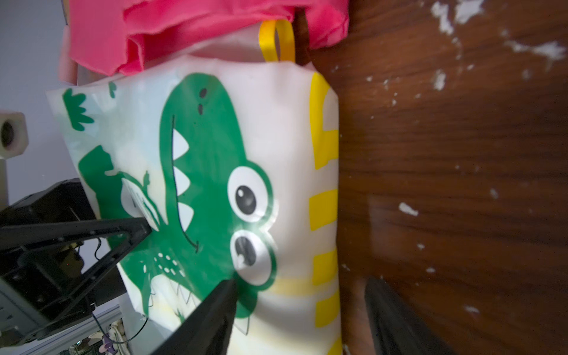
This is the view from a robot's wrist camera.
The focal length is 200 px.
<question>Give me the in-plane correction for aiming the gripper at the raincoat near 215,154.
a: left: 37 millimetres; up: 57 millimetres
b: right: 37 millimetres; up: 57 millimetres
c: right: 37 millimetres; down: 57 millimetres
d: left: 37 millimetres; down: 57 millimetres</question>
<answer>a</answer>
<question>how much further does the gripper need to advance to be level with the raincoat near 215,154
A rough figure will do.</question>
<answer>21 millimetres.</answer>
